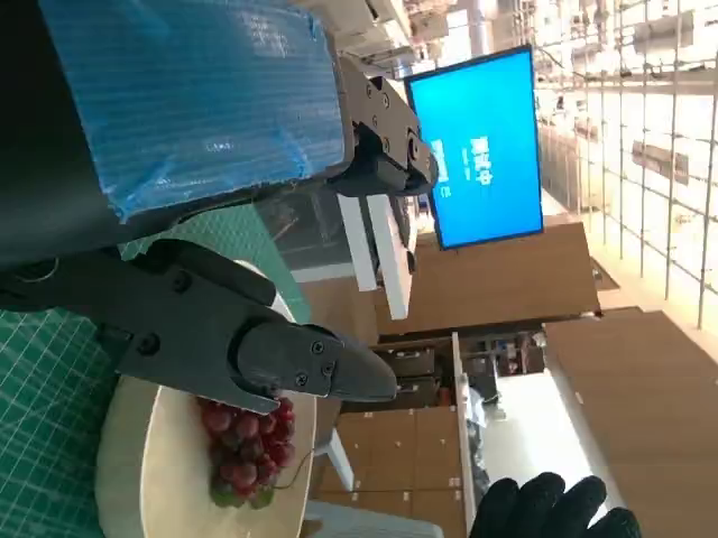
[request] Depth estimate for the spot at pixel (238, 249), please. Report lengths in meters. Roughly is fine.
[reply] About 0.46 meters.
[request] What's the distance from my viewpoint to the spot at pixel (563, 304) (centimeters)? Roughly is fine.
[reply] Estimated at 287 centimeters.
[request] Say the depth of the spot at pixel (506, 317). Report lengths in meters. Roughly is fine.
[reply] It's about 2.89 meters away.
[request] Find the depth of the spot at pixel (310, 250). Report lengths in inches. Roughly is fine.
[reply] 68 inches, roughly.
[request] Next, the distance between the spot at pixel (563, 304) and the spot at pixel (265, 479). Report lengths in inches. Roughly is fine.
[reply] My estimate is 114 inches.
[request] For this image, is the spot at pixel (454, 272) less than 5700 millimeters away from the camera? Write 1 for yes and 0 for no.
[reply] 1
